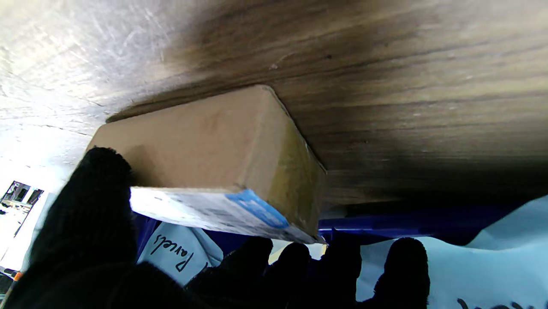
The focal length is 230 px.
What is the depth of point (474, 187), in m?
0.12
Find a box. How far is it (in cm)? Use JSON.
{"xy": [229, 171], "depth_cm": 6.6}
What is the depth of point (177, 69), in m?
0.09
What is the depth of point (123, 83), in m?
0.11
